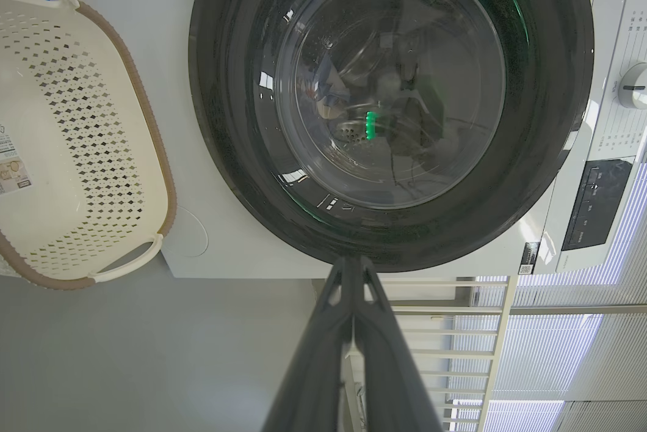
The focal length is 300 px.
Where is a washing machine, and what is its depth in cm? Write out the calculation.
Position in the image: (419, 138)
Opposite edges: (163, 139), (645, 139)
Size in the image = 645 - 163 = 482 px
True size ≈ 63.4 cm
Depth = focal length × true size / size in the image = 300 × 63.4 / 482 = 39.5 cm
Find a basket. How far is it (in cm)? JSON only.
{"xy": [75, 202], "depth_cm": 39.4}
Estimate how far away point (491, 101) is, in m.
0.356
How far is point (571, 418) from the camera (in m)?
1.881
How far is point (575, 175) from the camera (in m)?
0.377
